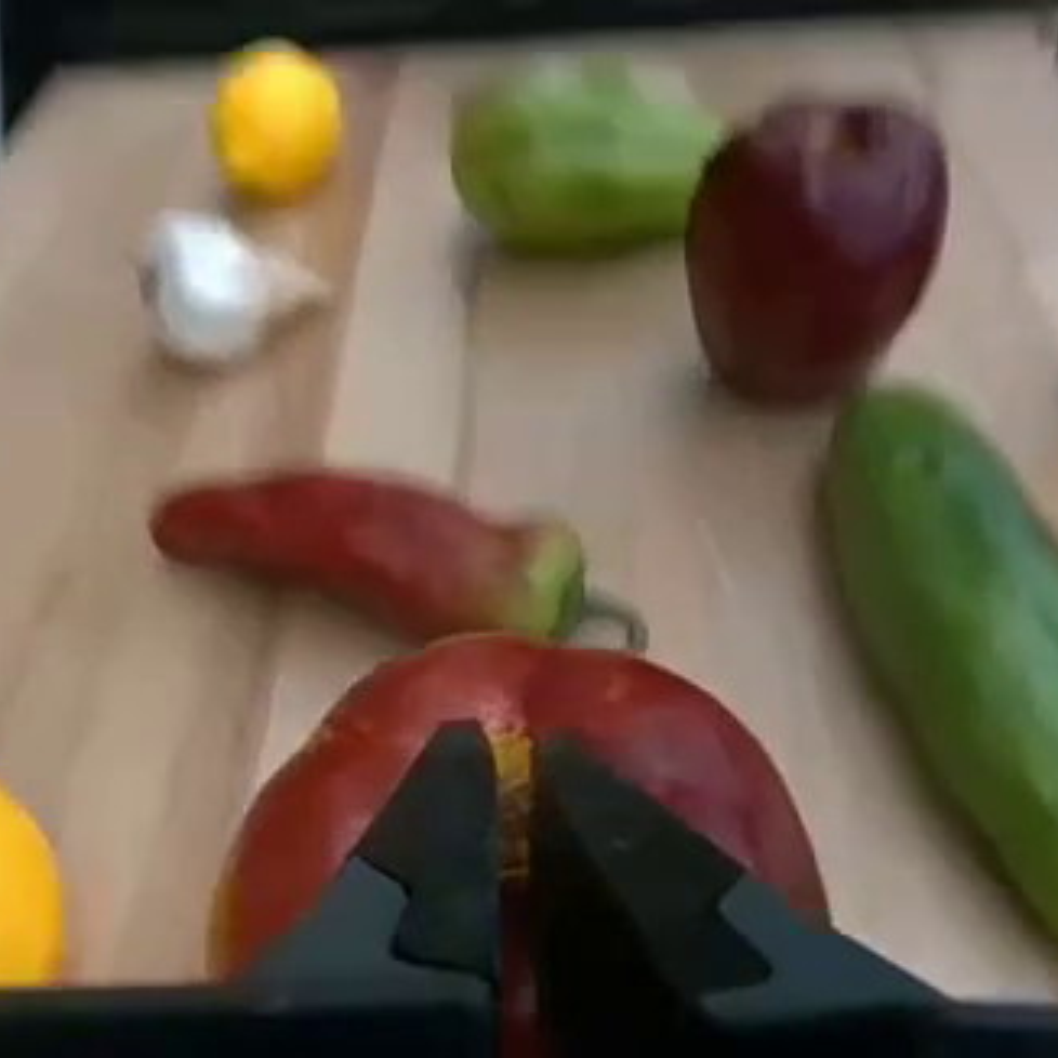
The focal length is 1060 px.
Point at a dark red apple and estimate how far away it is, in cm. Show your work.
Position in the image: (825, 189)
Edge pixels: (816, 98), (816, 400)
Size in pixels = 400 - 98 = 302 px
Physical size: about 8.2 cm
Depth = focal length * physical size / size in pixels = 1060 * 8.2 / 302 = 28.8 cm
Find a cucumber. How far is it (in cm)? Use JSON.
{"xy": [991, 647], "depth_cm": 21.6}
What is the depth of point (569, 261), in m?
0.39
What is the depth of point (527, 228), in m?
0.37
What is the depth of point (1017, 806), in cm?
20.6
